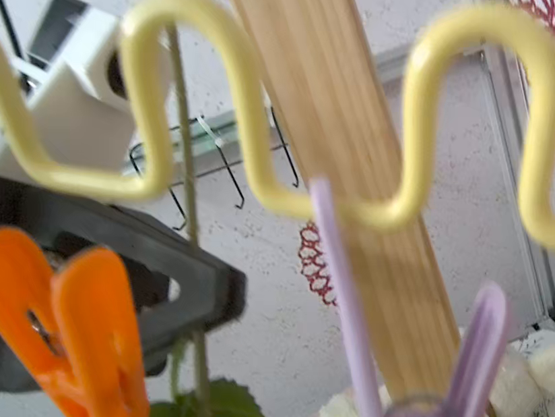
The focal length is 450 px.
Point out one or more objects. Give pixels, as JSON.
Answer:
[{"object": "clothes hanger", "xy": [489, 24]}]

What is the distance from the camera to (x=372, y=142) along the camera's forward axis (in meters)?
0.203

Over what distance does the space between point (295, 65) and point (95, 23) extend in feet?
0.253

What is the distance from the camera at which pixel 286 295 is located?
24.83 inches

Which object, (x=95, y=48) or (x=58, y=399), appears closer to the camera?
(x=58, y=399)

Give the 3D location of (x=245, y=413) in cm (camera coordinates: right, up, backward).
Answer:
(-1.1, -7.2, -17.3)

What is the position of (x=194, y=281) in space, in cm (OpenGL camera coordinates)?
(-2.5, -2.3, -16.4)

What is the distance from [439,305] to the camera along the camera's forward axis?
0.704 feet

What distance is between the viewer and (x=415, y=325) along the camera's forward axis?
22.1cm

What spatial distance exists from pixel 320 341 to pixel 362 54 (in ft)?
1.666

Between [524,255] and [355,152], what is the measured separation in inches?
19.87

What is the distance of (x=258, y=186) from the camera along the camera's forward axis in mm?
88

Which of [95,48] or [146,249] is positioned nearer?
[146,249]

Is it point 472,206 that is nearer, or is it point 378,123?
point 378,123

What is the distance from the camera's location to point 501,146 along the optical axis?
0.557 metres

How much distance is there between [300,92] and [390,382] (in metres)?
0.146

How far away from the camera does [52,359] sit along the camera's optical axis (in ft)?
0.423

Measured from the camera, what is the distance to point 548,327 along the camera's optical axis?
1.782 feet
